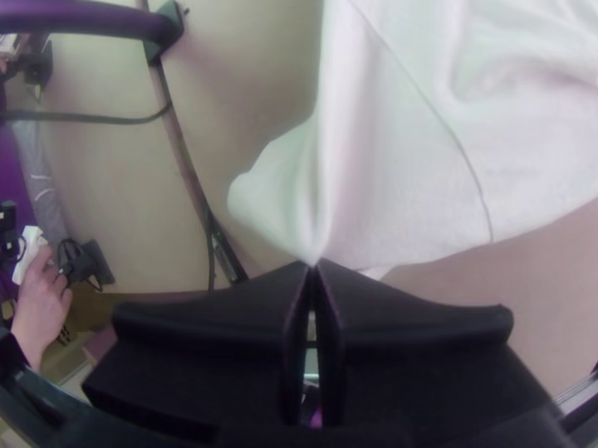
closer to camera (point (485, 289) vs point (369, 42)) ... point (369, 42)
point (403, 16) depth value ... 5.0 in
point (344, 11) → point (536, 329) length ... 11.6 in
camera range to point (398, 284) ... 8.1 in
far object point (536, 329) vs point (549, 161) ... point (536, 329)
